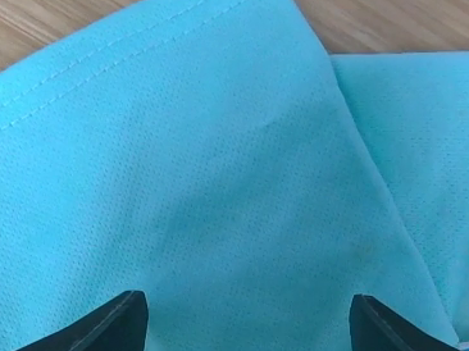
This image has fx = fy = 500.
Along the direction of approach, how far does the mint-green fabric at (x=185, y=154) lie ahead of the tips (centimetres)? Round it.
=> ~4 centimetres
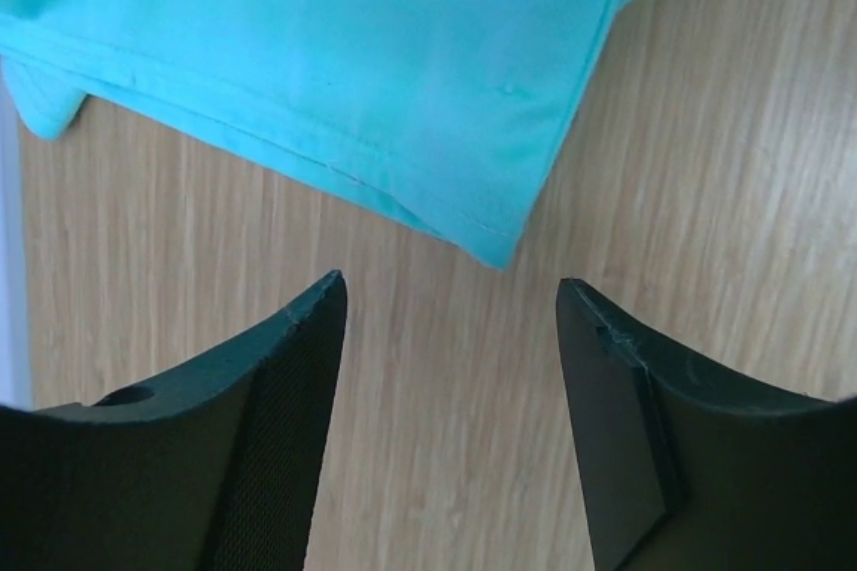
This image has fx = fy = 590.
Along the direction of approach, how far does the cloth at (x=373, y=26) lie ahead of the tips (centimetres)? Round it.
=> ~10 centimetres
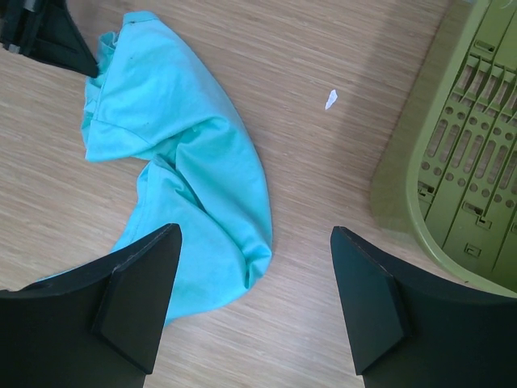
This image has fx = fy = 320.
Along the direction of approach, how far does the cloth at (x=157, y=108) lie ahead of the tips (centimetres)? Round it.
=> ~23 centimetres
